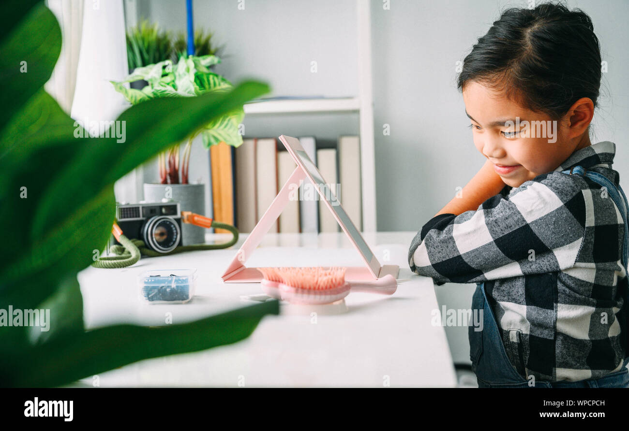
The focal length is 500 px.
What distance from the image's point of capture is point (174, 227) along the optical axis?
997 mm

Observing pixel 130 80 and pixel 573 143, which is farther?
pixel 130 80

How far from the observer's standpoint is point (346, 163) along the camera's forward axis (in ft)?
4.46

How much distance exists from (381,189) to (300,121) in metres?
0.33

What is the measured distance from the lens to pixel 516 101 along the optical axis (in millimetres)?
738

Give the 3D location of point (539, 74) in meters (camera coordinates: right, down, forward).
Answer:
(0.33, -0.20, 0.73)

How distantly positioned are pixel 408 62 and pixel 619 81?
1.95ft

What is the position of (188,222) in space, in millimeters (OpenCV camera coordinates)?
(-267, 16, 1061)

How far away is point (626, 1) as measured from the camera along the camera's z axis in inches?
55.6

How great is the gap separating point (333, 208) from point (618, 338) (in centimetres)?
43

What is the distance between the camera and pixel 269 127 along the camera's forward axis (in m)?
1.55

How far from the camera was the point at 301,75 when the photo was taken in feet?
5.12

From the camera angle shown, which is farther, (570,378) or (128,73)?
(128,73)

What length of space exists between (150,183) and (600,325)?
89cm

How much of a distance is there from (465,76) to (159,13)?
114 centimetres

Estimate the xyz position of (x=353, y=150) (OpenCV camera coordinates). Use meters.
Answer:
(0.11, -0.17, 1.35)

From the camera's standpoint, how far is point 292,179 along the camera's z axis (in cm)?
72

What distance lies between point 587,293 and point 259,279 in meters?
0.45

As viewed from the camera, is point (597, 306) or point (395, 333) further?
point (597, 306)

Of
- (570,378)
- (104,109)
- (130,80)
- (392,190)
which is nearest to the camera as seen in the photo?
(570,378)

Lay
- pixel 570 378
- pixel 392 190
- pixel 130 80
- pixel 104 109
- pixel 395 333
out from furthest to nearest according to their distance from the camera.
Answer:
pixel 392 190, pixel 104 109, pixel 130 80, pixel 570 378, pixel 395 333

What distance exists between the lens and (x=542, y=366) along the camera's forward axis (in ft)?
2.22
